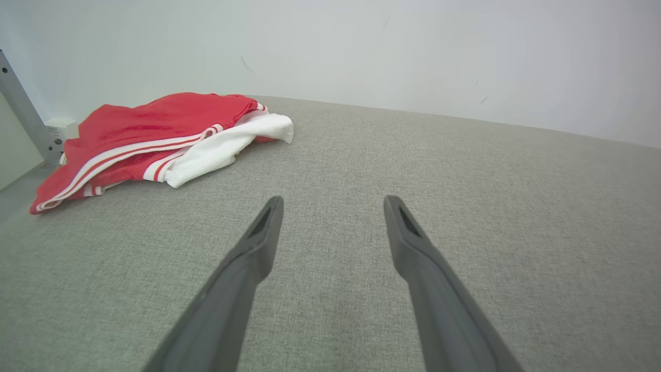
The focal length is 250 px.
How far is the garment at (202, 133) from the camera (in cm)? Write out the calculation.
Physical span ≈ 20.2 cm
Edges: (66, 160), (287, 117)
Span in pixels = sqrt((287 - 66)^2 + (160 - 117)^2) = 225 px
Depth = focal length * physical span / span in pixels = 250 * 20.2 / 225 = 22.4 cm
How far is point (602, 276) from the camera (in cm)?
17.7
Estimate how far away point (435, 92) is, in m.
0.57
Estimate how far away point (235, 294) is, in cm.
6.5
